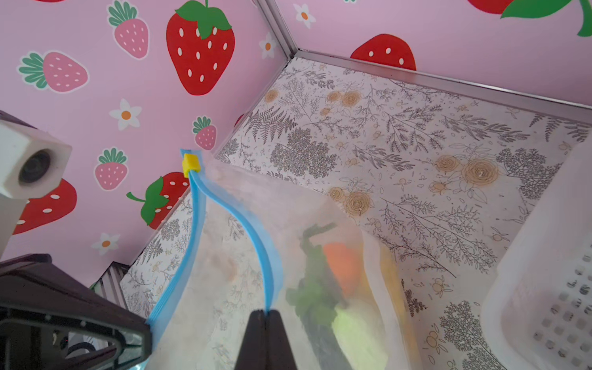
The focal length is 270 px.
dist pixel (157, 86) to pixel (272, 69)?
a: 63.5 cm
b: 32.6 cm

b

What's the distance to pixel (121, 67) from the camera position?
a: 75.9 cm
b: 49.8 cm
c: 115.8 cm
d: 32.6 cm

b

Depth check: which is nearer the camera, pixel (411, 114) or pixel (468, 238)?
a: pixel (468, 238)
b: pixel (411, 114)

a

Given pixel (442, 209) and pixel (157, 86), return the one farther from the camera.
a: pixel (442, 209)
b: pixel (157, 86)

b

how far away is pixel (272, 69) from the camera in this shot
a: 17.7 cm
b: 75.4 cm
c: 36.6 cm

b

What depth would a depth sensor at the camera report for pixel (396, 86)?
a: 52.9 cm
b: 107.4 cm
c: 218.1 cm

a

